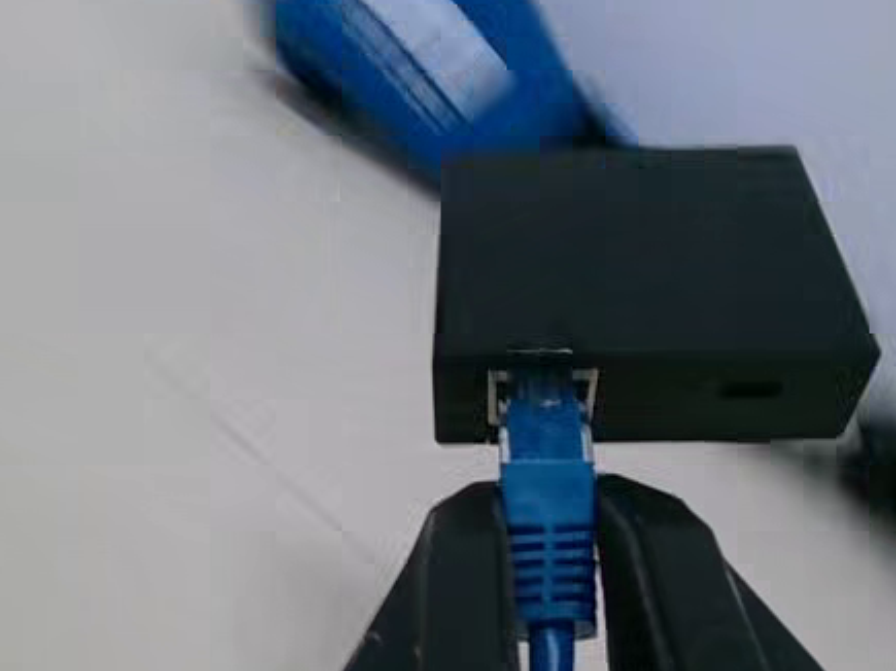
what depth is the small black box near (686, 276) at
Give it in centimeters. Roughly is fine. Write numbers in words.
eleven centimetres

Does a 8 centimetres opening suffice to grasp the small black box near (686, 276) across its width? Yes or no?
yes

